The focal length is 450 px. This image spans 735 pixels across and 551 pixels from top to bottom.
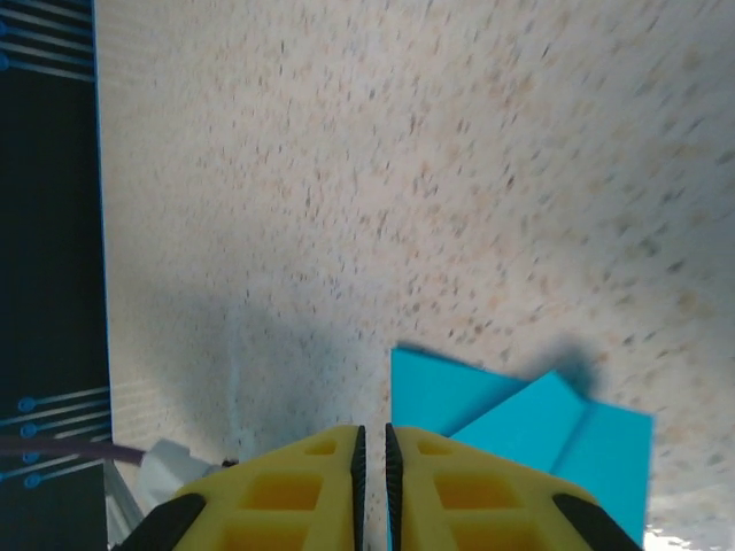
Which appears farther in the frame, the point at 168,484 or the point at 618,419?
the point at 168,484

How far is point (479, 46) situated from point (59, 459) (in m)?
0.73

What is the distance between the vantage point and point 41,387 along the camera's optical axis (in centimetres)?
59.2

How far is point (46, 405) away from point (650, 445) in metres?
0.71

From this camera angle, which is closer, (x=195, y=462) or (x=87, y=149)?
(x=195, y=462)

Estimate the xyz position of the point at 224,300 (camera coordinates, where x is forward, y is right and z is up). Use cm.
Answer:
(30.7, -9.9, -1.4)

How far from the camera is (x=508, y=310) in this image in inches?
5.73

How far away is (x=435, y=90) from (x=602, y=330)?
0.325ft

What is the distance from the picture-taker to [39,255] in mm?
563

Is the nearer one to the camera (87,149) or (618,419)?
(618,419)

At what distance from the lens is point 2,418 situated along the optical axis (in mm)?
573

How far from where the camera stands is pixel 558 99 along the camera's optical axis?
0.13 meters

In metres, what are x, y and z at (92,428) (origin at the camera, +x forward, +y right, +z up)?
(0.635, -0.395, -0.212)

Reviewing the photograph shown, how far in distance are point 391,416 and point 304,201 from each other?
0.11 m

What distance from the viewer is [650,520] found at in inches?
4.64

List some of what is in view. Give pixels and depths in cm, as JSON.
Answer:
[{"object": "folded paper", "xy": [517, 419], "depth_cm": 14.4}]

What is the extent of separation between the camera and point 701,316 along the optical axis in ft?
0.35

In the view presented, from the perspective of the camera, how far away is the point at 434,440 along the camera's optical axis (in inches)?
3.21
